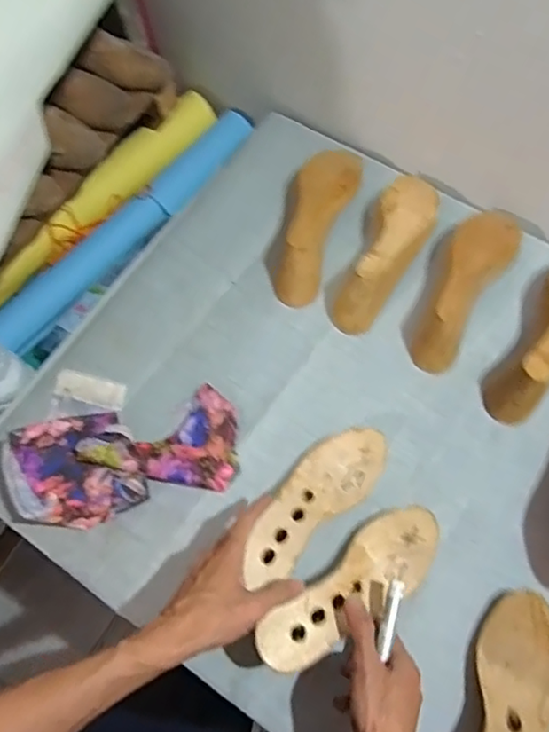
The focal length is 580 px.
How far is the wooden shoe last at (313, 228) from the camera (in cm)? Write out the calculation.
Endpoints: (343, 150), (283, 304)
True size: about 22.4 cm
Apparent size = sqrt((343 - 283)^2 + (304 - 150)^2) = 165 px
Distance = focal length * true size / apparent size = 580 * 22.4 / 165 = 78.7 cm
